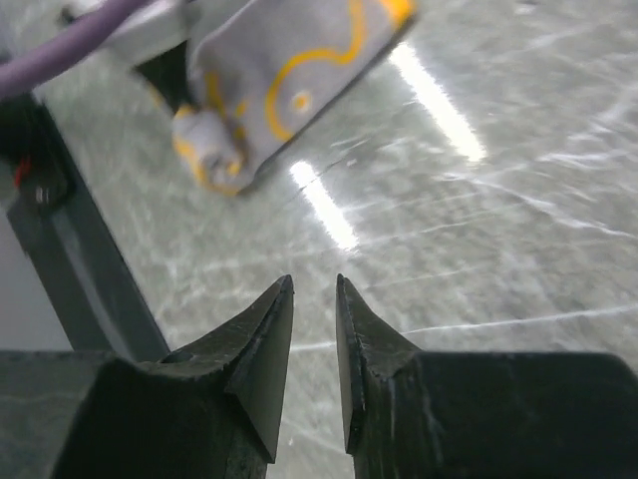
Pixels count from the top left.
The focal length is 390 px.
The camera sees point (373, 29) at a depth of 0.31 m.
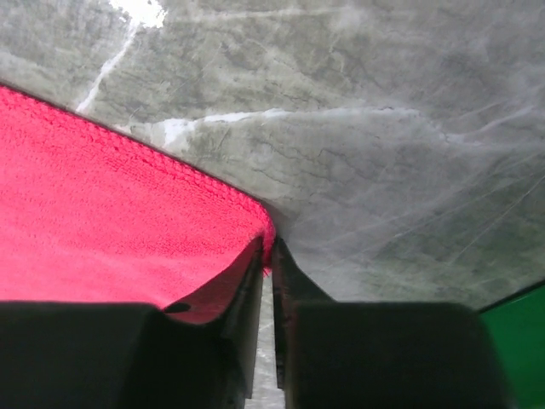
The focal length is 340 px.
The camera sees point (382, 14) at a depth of 0.09 m.
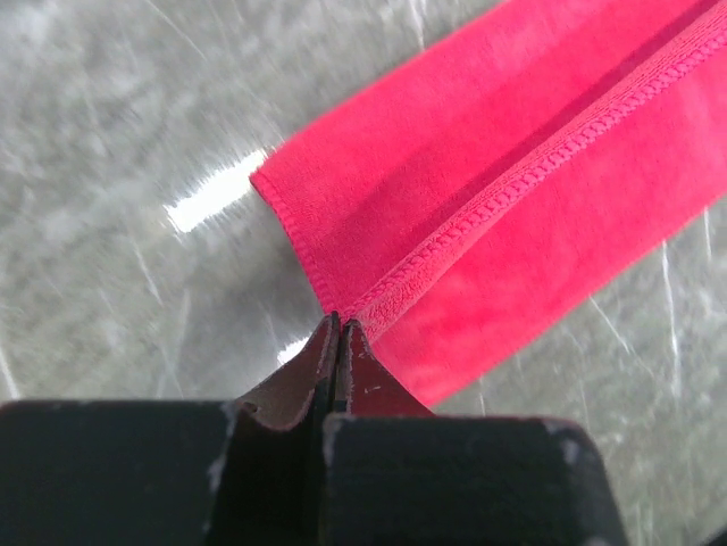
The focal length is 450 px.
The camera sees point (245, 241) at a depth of 0.22 m.
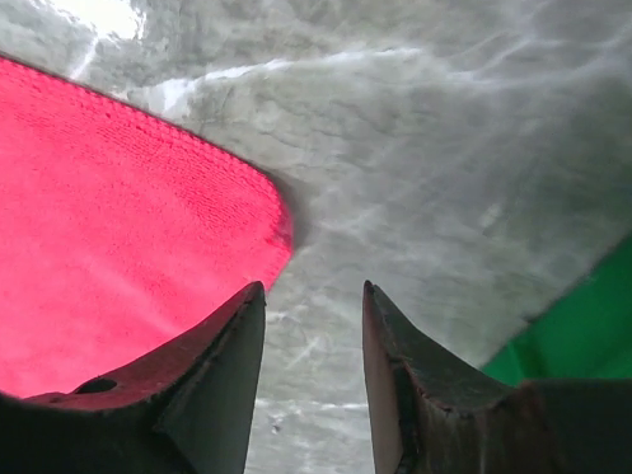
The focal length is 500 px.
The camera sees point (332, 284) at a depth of 0.21 m.
